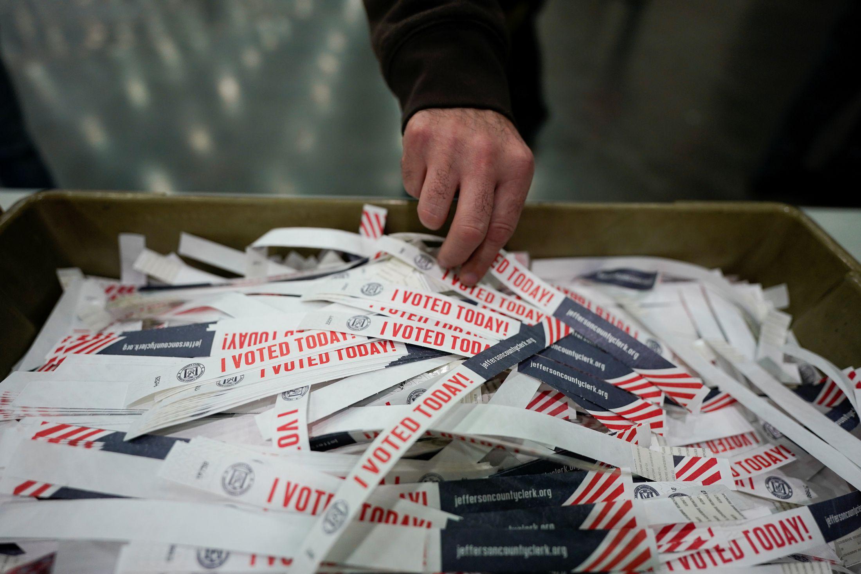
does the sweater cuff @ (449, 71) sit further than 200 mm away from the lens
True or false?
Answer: true
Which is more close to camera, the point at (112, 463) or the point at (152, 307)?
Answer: the point at (112, 463)
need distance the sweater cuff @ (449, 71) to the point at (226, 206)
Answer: 229 mm
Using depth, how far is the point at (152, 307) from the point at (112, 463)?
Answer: 161 mm
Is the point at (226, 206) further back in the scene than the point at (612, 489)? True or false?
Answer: true
